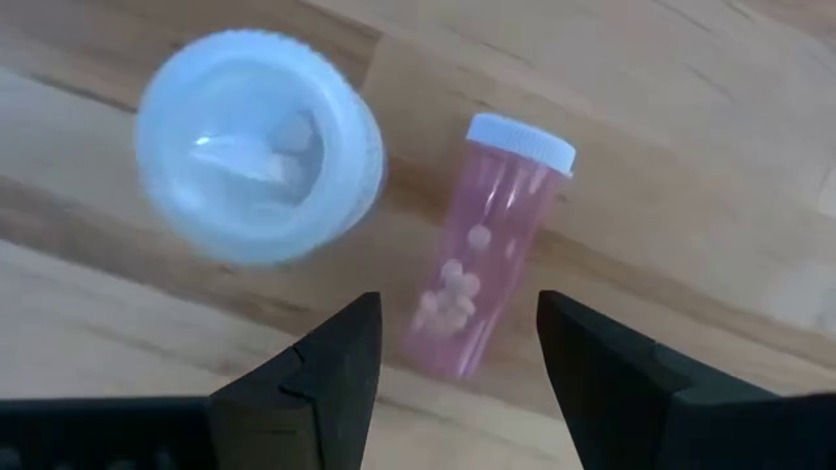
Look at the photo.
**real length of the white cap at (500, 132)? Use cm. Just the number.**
2.9

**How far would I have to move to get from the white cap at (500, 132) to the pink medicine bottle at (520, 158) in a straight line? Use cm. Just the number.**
1.4

